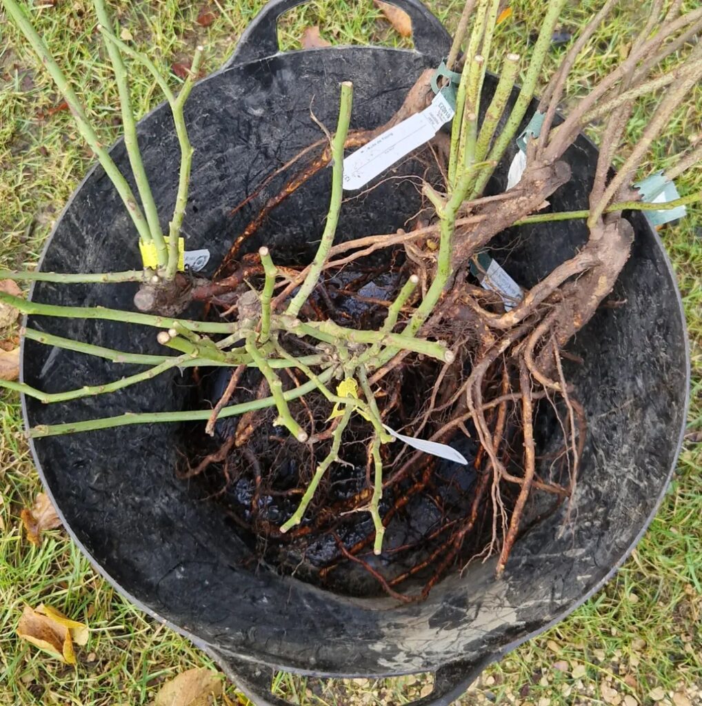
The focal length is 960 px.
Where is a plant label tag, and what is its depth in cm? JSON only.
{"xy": [395, 144], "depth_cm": 72.2}
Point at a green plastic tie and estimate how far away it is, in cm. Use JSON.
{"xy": [654, 193], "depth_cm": 67.3}
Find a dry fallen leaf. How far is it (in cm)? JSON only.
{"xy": [52, 631], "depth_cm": 90.6}
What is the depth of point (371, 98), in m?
0.789
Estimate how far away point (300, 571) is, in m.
0.820
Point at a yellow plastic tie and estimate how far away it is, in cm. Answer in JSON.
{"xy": [154, 257], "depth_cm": 66.0}
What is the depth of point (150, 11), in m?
1.023
